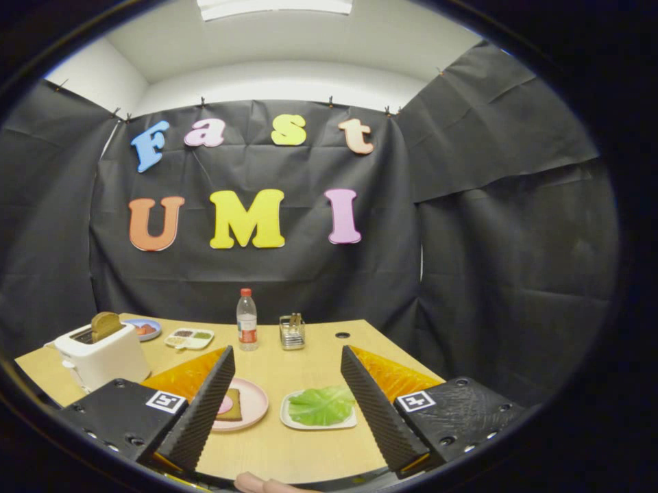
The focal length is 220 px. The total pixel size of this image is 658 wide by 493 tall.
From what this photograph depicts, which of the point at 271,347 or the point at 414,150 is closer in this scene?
the point at 271,347

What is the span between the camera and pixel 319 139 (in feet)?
3.602

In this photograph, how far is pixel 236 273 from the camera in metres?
0.945

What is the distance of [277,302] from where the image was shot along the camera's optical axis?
0.989m

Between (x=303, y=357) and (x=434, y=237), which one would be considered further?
(x=434, y=237)

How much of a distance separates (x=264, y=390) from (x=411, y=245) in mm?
1015

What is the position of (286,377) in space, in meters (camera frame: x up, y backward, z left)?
(-0.383, -0.459, 0.093)

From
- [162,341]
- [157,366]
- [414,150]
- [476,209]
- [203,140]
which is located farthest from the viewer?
[414,150]

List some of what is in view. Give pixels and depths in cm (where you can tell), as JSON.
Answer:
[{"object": "leafy greens", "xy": [322, 405], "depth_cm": 32.5}, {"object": "white tray", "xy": [287, 420]}, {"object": "wooden table", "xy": [275, 452]}, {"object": "pink plate", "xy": [256, 411], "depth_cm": 29.3}, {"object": "white toaster", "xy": [101, 356]}]

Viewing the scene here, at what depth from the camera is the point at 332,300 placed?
1.072 metres

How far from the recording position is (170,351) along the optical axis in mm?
467

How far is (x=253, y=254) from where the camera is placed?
97.9 centimetres

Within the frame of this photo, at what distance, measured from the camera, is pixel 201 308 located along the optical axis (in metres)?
0.869

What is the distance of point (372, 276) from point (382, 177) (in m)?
0.621

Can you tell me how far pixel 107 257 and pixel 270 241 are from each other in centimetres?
90.1

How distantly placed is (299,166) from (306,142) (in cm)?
18.7

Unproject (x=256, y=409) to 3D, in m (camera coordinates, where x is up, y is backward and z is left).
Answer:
(-0.372, -0.298, 0.125)

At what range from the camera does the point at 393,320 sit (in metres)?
1.100
